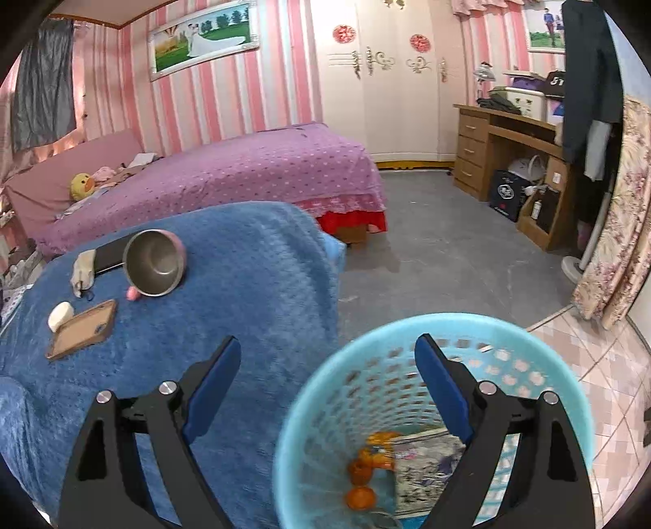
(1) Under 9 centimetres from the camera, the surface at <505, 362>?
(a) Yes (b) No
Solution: b
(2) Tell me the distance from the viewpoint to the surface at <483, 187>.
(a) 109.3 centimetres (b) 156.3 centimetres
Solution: b
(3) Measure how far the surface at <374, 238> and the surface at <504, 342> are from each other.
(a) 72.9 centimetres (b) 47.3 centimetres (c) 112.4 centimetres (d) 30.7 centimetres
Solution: c
